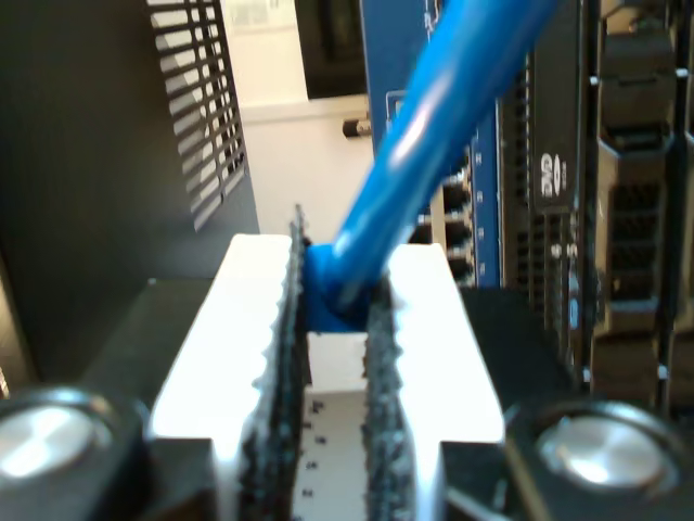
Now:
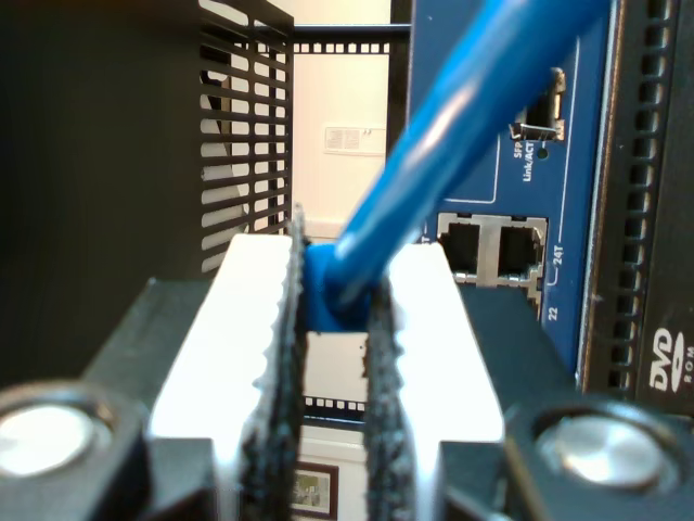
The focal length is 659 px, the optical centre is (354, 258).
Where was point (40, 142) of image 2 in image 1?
[54, 113]
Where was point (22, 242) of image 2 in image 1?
[60, 198]
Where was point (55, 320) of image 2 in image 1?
[94, 255]
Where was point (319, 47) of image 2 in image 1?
out of view
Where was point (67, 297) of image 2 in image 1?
[98, 236]
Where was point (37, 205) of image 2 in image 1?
[63, 166]
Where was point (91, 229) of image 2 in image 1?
[102, 176]
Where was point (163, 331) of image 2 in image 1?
on the gripper
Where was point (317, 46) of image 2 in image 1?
out of view
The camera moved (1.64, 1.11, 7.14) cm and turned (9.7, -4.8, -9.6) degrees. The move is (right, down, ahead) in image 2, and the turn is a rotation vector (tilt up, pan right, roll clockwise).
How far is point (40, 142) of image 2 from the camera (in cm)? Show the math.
Same point in image 1: (54, 113)
Lens distortion: small
Corrected for the turn = (54, 113) rotated by (-9.7, 4.8, 9.6) degrees = (143, 189)
Disparity in x = 143 - 40 = 103 px
Pixels from centre = 143 - 354 = -211 px
Depth = (focal length * move right - pixels from centre * move ahead) / disparity = (659 * 1.64 - (-211) * 7.14) / 103 = (1080.76 - (-1506.54)) / 103 = 2587.3 / 103 = 25.1 cm
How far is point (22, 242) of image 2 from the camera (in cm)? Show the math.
Same point in image 1: (60, 198)
Lens distortion: small
Corrected for the turn = (60, 198) rotated by (-9.7, 4.8, 9.6) degrees = (130, 268)
Disparity in x = 130 - 22 = 108 px
Pixels from centre = 130 - 354 = -224 px
Depth = (focal length * move right - pixels from centre * move ahead) / disparity = (659 * 1.64 - (-224) * 7.14) / 108 = (1080.76 - (-1599.36)) / 108 = 2680.12 / 108 = 24.8 cm
